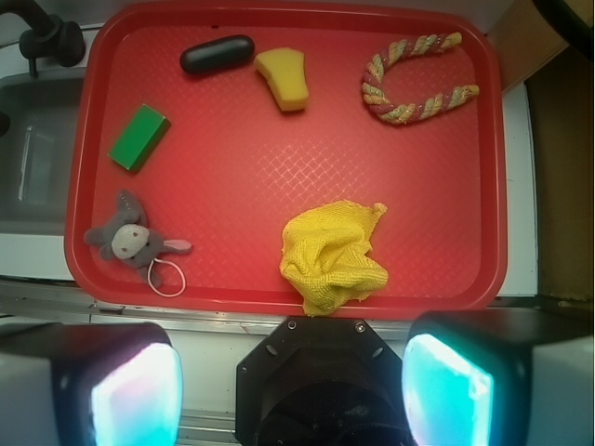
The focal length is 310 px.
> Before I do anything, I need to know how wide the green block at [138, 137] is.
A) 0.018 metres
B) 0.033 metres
B
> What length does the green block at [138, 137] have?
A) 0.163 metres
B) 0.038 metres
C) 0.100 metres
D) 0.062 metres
D
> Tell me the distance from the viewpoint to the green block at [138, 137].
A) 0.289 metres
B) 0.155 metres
A
